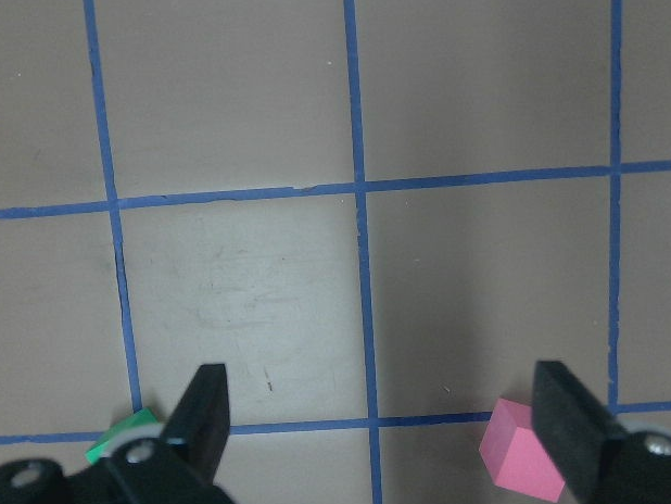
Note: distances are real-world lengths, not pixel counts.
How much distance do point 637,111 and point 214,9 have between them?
399mm

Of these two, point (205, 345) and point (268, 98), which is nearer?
point (268, 98)

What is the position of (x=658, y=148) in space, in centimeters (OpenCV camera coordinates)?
(30.0, -9.6, 46.5)

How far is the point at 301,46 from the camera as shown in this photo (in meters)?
0.463

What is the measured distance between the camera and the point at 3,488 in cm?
9.0

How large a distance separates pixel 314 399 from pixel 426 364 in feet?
0.385

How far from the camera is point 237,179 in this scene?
0.483m

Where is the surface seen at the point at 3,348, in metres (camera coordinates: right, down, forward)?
(-0.334, 0.097, 0.515)

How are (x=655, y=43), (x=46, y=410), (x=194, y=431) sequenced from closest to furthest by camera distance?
(x=194, y=431), (x=655, y=43), (x=46, y=410)

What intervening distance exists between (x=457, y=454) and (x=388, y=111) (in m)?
0.348

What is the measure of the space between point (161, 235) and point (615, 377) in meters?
0.466

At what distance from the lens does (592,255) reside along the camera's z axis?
1.580ft

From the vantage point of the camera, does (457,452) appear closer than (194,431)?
No

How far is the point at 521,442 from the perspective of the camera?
45.0cm

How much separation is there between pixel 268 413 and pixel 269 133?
0.278 meters

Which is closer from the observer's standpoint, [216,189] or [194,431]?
[194,431]

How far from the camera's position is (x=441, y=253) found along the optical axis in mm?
487

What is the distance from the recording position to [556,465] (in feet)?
0.421

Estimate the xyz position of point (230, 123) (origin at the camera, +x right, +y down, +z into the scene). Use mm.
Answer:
(-98, -120, 476)

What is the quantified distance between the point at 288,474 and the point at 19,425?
0.282m

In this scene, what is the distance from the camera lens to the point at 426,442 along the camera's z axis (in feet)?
1.688

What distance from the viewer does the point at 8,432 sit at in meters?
0.529

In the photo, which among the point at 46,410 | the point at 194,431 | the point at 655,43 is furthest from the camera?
the point at 46,410
